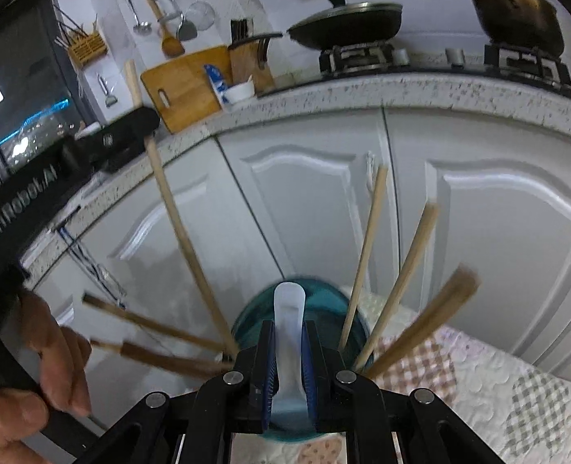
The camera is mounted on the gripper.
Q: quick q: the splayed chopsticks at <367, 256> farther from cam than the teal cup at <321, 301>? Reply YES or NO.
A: NO
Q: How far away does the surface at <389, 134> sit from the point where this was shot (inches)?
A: 14 inches
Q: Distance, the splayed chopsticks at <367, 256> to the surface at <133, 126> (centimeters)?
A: 15 centimeters
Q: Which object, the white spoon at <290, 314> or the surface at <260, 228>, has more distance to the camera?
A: The surface at <260, 228>
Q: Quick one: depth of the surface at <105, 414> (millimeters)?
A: 449 millimeters
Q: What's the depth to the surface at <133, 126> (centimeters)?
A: 10 centimeters
